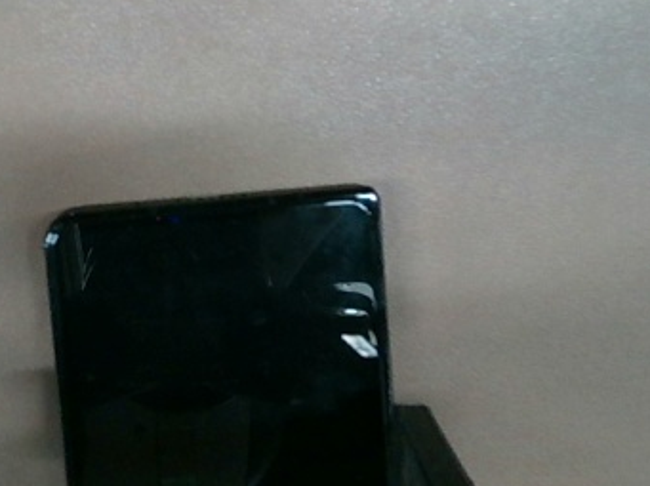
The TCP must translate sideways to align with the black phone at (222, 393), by 10 mm right.
